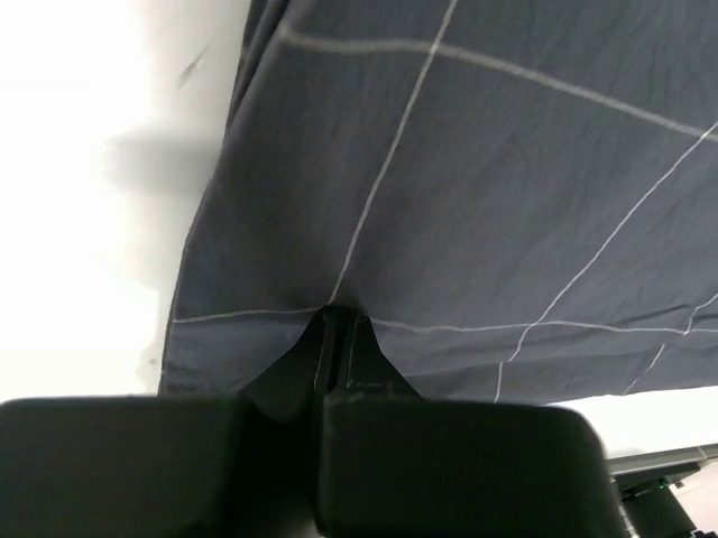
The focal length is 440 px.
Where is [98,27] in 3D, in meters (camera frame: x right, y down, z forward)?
(-0.045, -0.042, 0.075)

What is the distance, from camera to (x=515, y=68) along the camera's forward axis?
4.08 inches

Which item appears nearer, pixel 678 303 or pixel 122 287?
pixel 122 287

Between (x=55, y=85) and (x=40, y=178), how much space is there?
2.2 cm

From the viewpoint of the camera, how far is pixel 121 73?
0.081 m

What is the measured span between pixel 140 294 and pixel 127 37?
0.225ft

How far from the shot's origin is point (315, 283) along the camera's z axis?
132 mm

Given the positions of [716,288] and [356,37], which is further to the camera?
[716,288]

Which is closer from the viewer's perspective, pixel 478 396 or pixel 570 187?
pixel 570 187

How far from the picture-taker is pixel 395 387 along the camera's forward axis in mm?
84

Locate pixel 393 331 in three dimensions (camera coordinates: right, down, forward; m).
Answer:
(0.012, 0.021, 0.157)

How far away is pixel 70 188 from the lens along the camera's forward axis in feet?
0.310

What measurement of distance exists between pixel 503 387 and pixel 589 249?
0.279 ft

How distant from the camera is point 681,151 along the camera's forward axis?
0.441ft

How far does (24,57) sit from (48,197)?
0.030 metres

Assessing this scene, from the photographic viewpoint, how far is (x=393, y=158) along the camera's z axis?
4.40 inches

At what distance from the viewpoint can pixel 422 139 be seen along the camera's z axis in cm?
11.0

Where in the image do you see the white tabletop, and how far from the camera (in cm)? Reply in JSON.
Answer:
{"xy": [91, 224], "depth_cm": 10.2}
